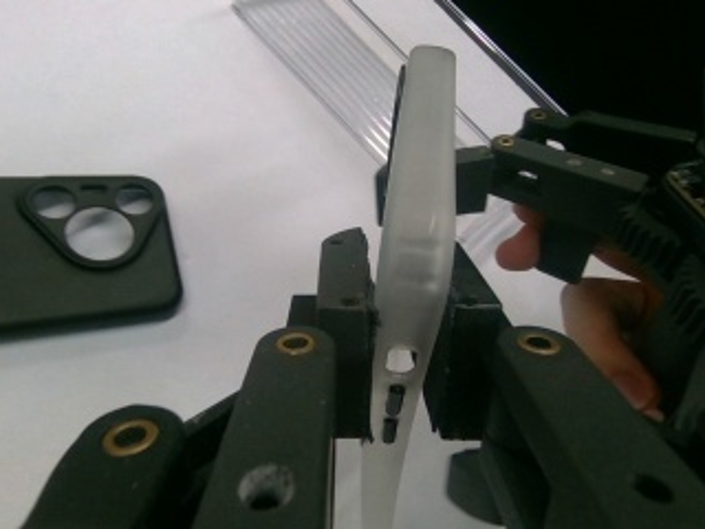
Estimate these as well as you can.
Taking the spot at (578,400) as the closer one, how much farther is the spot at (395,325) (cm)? 2.3
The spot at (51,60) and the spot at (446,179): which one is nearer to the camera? spot at (446,179)
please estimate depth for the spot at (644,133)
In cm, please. 16.3
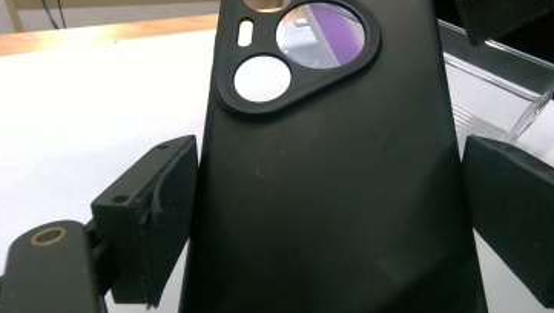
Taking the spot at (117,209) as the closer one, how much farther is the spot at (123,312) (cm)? 9.0
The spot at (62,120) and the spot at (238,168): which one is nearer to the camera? spot at (238,168)
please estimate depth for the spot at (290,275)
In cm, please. 7.7
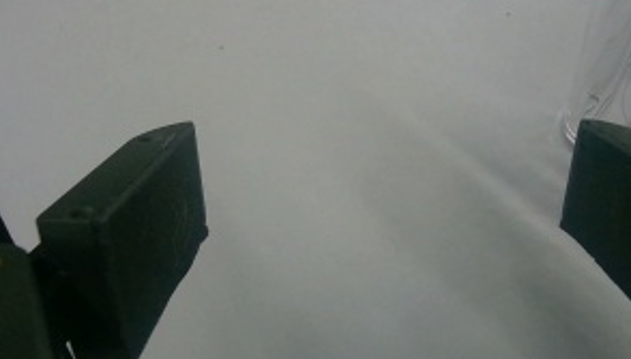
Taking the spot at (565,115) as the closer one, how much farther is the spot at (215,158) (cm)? 4.1
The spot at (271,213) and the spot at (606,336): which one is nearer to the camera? spot at (606,336)
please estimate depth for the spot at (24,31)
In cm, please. 24.4
